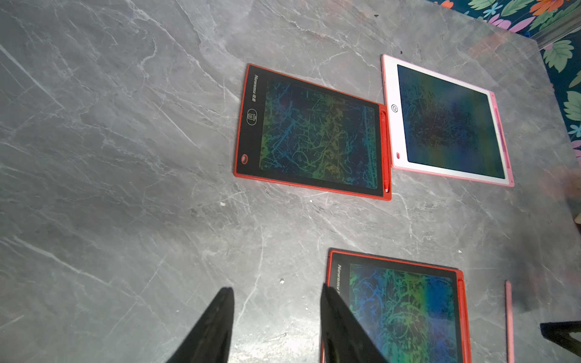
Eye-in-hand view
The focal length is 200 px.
### Where's the pink stylus near 507,284 relative to the claw, left or right?
A: right
B: left
A

### does the red-framed tablet near 313,135 fall within 0.09 meters of gripper tips
A: No
B: Yes
A

### find the forward offset of the pink stylus near 507,284 from the fingertips along the approach axis
A: 0.08 meters
B: 0.04 meters
C: 0.16 meters
D: 0.33 meters
C

